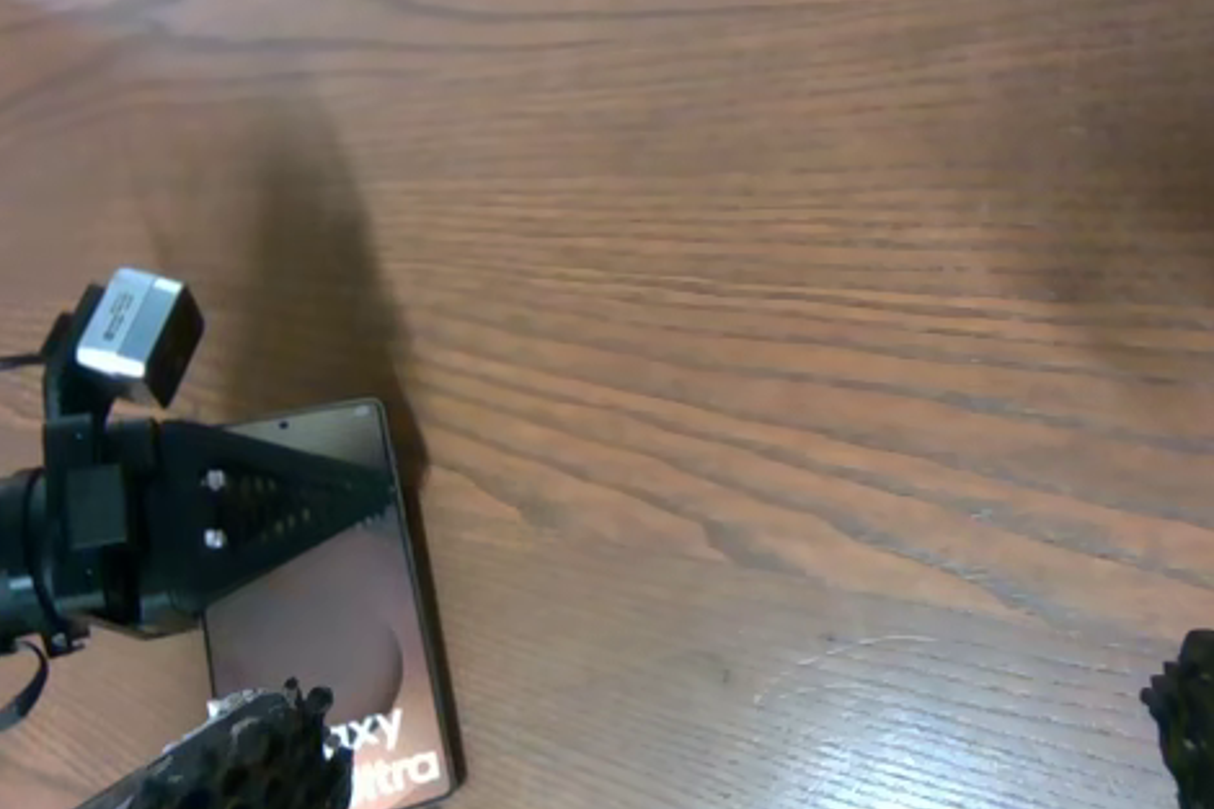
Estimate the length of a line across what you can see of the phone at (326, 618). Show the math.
True size ≈ 8.2 cm
Endpoints: (207, 644), (422, 598)
Size in pixels = √((422 − 207)² + (644 − 598)²) = 220 px
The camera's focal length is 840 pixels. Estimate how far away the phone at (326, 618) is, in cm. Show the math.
Depth = focal length × true size / size in pixels = 840 × 8.2 / 220 = 31.3 cm
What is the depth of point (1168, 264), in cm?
22.4
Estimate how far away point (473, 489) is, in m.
0.332
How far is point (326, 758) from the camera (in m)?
0.096
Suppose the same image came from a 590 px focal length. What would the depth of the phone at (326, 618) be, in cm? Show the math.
Depth = focal length × true size / size in pixels = 590 × 8.2 / 220 = 22.0 cm
